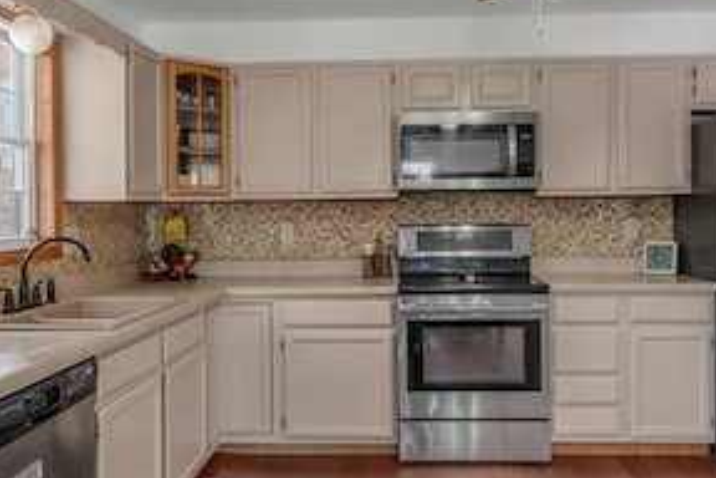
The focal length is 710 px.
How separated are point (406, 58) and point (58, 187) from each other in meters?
2.00

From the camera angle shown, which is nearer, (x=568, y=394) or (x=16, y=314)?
(x=16, y=314)

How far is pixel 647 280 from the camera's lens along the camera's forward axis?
12.5ft

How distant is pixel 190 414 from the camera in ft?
10.5

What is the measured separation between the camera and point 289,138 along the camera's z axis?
13.2 feet

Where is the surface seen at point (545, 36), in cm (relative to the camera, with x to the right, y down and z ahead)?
(109, -118, 407)

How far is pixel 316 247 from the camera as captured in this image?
14.1 feet

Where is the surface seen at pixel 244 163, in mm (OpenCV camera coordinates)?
(-638, -436, 4046)

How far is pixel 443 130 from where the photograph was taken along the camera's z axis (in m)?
3.84

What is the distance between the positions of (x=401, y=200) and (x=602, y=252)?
123cm

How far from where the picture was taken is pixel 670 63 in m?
3.88

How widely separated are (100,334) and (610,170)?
2849 mm

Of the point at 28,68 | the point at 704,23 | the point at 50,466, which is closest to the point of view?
the point at 50,466

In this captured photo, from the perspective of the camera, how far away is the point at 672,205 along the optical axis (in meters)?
4.15

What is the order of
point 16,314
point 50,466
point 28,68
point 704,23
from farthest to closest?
1. point 704,23
2. point 28,68
3. point 16,314
4. point 50,466

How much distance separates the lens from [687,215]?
3.97m

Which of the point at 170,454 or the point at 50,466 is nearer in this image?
the point at 50,466

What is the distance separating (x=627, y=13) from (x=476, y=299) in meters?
1.92

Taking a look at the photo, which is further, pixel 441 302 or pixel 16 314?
pixel 441 302

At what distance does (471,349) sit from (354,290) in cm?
66

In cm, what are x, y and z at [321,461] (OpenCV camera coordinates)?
(-18, 113, 370)

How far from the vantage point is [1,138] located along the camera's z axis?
3056 millimetres

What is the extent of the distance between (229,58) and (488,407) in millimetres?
2470
